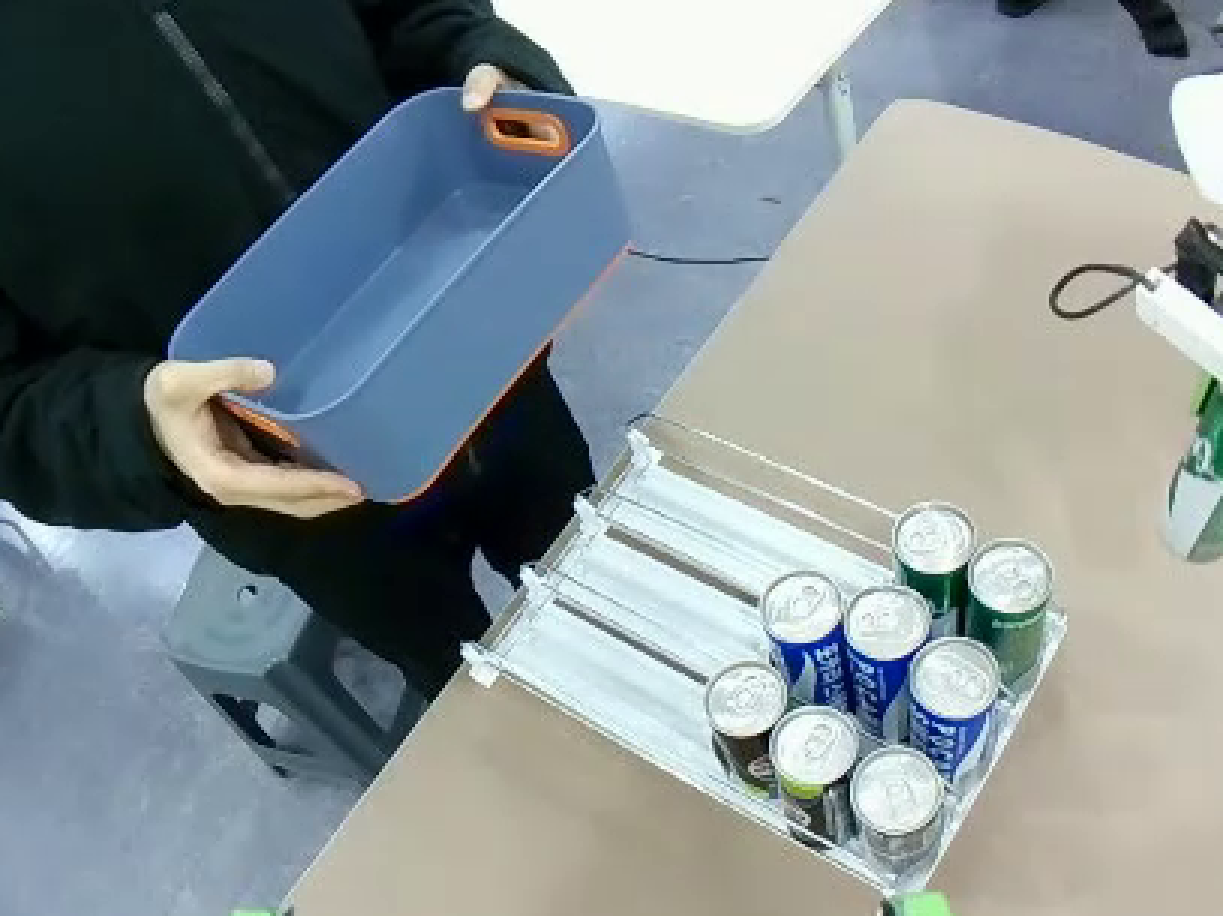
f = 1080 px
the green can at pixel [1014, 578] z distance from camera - 612 millimeters
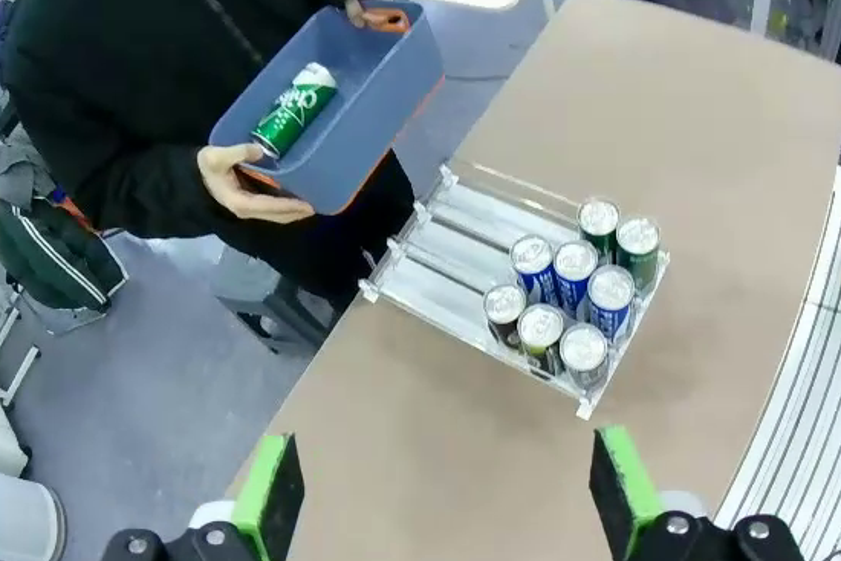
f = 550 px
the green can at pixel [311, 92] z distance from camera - 672 millimeters
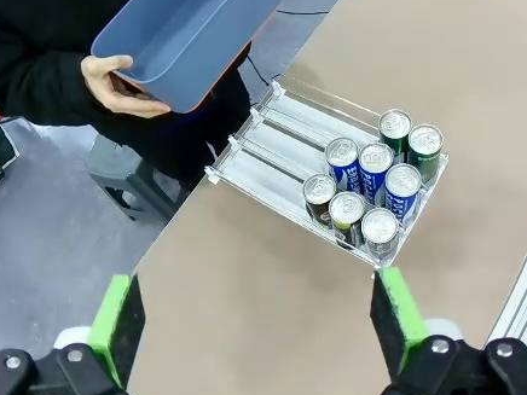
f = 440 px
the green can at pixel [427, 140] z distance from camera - 611 millimeters
